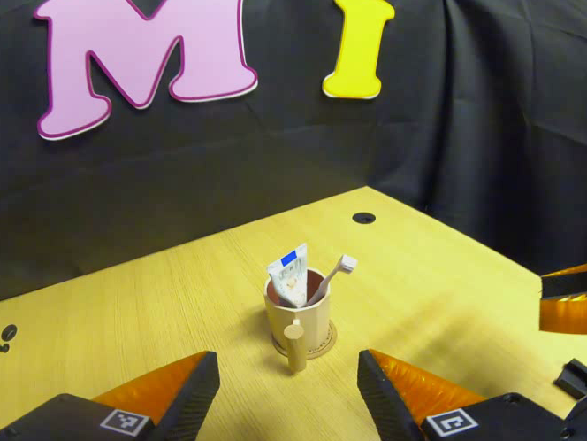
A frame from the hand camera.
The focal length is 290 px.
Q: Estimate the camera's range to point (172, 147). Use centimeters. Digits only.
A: 44.4
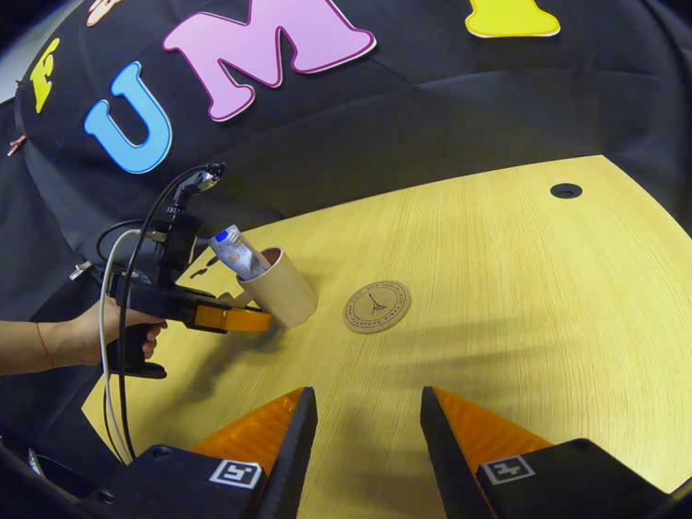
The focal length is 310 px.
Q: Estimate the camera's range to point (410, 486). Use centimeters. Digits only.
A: 15.9
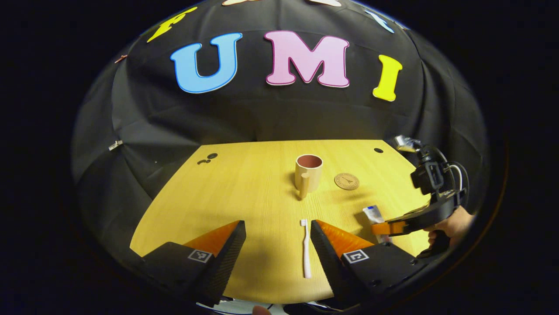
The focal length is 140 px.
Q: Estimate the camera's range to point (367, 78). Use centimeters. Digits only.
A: 46.3
